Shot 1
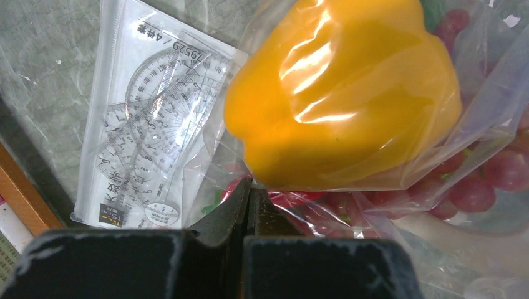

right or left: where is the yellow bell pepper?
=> right
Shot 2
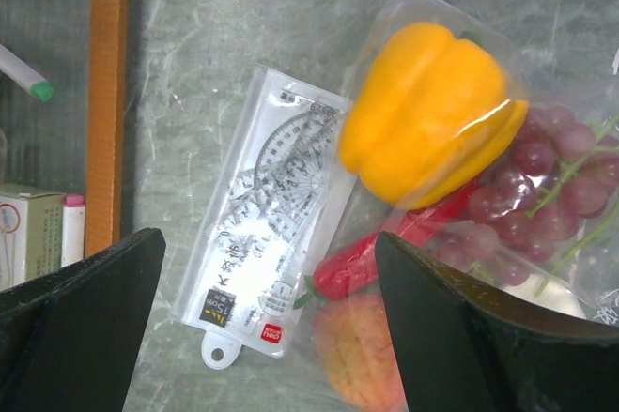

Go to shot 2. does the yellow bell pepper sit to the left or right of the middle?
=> right
